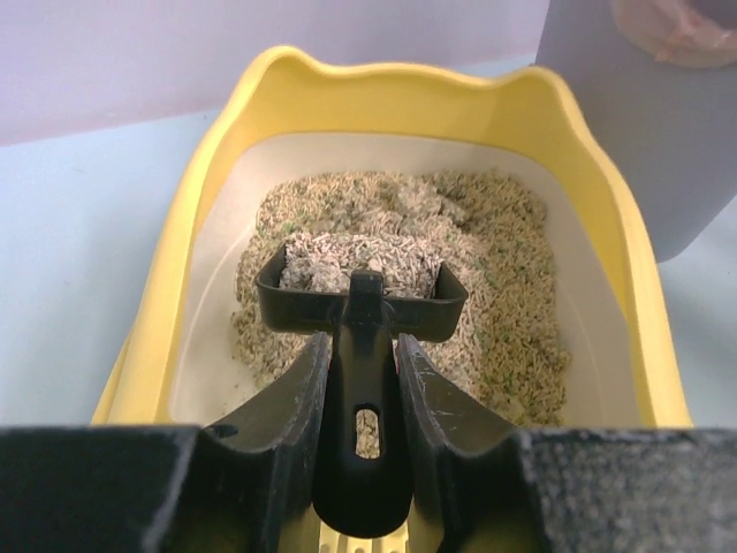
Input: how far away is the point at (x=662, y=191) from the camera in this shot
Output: 13.5in or so.
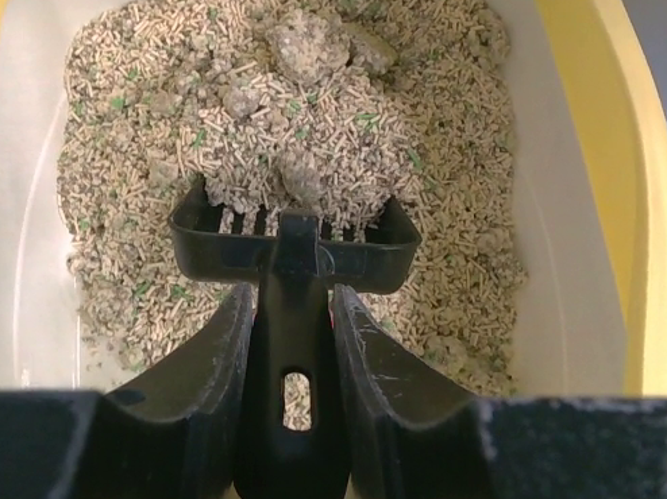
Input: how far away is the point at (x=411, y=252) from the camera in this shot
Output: 8.3in or so.
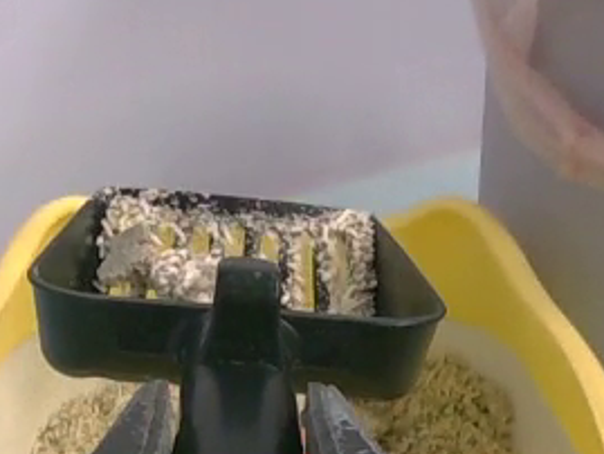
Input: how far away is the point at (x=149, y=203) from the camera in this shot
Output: 11.3in or so.
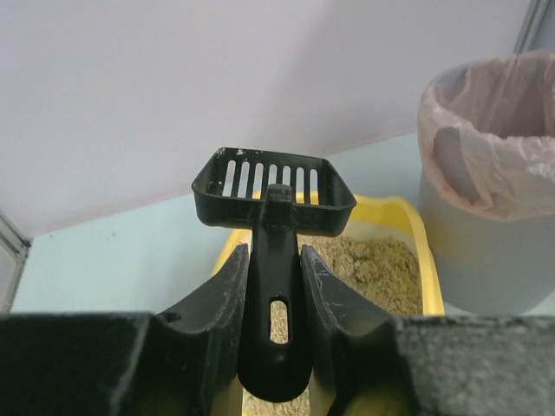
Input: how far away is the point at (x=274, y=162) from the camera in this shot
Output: 11.2in or so.
